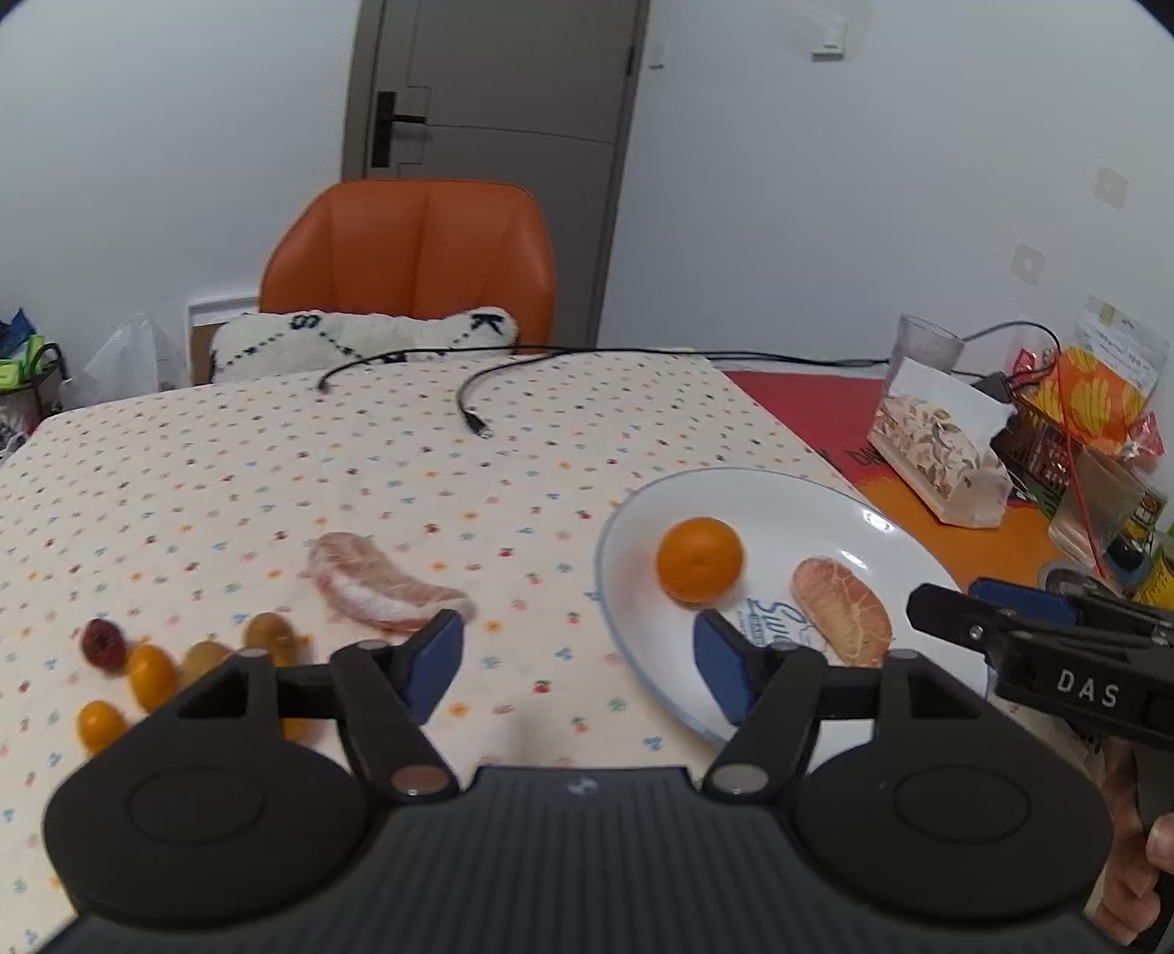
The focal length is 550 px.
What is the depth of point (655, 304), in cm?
152.2
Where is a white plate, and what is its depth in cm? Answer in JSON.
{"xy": [830, 507], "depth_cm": 30.8}
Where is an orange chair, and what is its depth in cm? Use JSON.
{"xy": [412, 250], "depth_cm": 78.6}
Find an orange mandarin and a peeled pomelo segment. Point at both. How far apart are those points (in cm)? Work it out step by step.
Orange mandarin: at (699, 560), depth ≈ 25.0 cm
Peeled pomelo segment: at (842, 611), depth ≈ 25.2 cm
Gap across the image ≈ 8.4 cm
Depth gap = 25.2 − 25.0 = 0.2 cm
Total distance = √(gap across the image² + depth gap²) = √(8.4² + 0.2²) = 8.4 cm
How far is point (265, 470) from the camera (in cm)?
31.8
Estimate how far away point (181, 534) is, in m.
0.255
